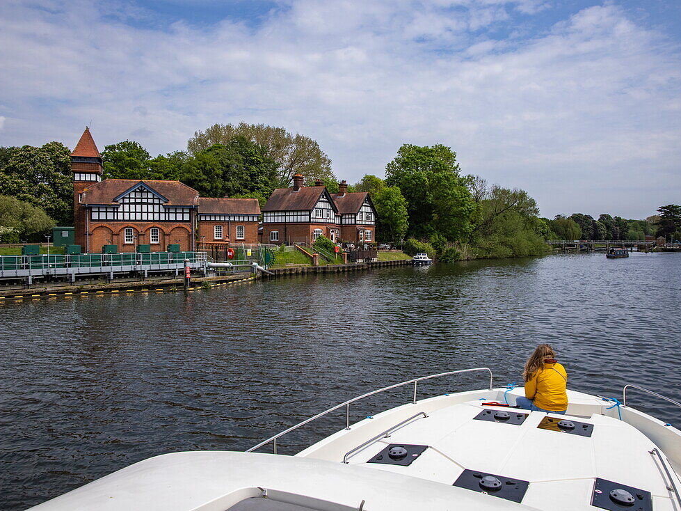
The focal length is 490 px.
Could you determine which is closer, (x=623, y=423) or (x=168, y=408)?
(x=623, y=423)

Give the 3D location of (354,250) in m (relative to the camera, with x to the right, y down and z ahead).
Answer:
(1.74, -0.65, 60.46)

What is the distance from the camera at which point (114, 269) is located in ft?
117

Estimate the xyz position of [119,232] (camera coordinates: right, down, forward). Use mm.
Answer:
(-22189, -2278, 49211)

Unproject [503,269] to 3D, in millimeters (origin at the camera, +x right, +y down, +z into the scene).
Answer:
(19531, 1707, 58309)

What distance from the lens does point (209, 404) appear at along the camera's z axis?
1285 cm

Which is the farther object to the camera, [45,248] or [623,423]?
[45,248]

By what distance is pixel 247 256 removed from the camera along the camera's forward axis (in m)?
47.9

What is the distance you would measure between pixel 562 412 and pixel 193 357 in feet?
42.1

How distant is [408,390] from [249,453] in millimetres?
10707

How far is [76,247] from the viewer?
38012mm

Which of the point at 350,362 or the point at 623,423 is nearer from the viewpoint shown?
the point at 623,423

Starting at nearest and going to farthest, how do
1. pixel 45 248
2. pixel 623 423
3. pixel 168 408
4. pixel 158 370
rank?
1. pixel 623 423
2. pixel 168 408
3. pixel 158 370
4. pixel 45 248

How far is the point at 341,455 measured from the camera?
22.1ft

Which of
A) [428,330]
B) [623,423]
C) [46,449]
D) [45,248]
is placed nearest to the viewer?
[623,423]

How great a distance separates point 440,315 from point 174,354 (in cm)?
1407

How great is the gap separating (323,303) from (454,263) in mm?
43763

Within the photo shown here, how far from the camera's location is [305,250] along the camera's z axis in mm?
56121

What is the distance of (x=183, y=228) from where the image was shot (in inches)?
2015

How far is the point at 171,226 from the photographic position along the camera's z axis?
166ft

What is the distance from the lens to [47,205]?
59.8 m

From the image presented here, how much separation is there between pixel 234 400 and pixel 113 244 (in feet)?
137

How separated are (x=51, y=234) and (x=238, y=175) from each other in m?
24.8
